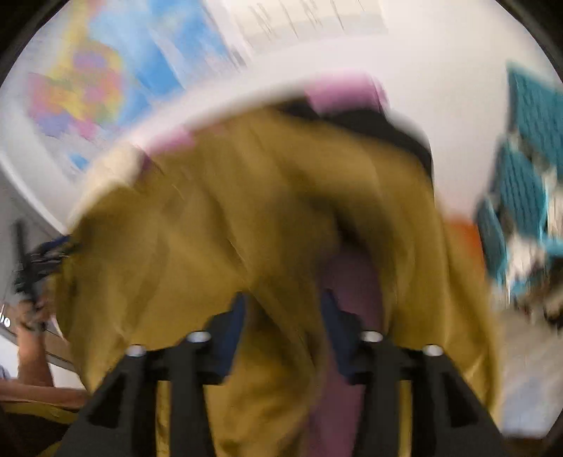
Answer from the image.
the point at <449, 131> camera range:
35.0 cm
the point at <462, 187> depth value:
46.4 cm
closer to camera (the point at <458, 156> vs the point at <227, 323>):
the point at <227, 323>
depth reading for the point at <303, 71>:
33.1 cm
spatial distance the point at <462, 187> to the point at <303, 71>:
54.1 cm
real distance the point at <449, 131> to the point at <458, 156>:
8.3 cm
